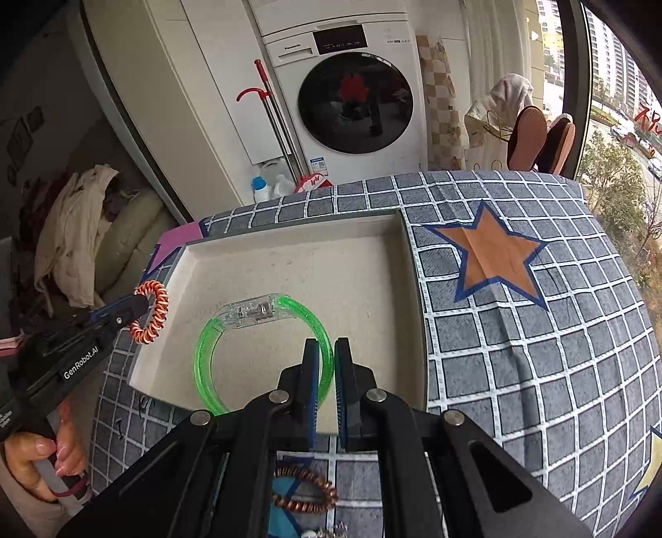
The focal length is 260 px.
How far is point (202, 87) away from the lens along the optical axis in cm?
68.6

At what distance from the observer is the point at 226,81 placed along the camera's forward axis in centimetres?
78.2

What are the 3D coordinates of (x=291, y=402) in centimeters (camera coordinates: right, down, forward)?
(-1.0, 3.8, 7.3)

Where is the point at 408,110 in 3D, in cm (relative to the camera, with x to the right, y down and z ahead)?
(37.1, -75.4, 88.6)

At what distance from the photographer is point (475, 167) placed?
81.8cm

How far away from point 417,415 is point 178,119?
1.005 meters

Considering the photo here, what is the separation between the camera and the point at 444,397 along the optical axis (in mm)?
166

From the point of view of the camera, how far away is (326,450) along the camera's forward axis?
0.164 metres

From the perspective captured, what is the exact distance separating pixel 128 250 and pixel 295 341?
86.6 centimetres

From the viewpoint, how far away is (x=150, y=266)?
37.9 centimetres

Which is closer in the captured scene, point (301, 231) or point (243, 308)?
point (243, 308)

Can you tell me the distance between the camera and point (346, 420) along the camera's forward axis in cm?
6.7

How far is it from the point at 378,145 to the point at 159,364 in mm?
1161

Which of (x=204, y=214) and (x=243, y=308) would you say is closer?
(x=243, y=308)

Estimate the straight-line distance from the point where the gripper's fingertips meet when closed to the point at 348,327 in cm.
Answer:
9.5

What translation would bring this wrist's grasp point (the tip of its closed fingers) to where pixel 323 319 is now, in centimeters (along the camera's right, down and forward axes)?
(-0.1, -0.2, 10.4)

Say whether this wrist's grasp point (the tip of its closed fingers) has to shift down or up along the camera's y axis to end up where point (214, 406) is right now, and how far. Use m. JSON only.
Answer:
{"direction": "down", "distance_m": 0.028}

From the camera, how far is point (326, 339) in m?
0.123

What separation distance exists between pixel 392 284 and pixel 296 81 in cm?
101.0

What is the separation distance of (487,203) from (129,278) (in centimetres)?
110.3

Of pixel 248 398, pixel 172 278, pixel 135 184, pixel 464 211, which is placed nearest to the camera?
pixel 248 398

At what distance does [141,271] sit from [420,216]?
96.7cm

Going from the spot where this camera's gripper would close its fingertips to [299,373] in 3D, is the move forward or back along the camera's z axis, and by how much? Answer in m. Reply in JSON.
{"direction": "back", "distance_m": 0.039}

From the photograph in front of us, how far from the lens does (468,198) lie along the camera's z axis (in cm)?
28.2

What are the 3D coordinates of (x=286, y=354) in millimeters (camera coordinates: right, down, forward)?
(-33, 64, 220)

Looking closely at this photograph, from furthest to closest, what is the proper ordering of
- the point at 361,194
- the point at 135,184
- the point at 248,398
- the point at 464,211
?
the point at 135,184 → the point at 361,194 → the point at 464,211 → the point at 248,398
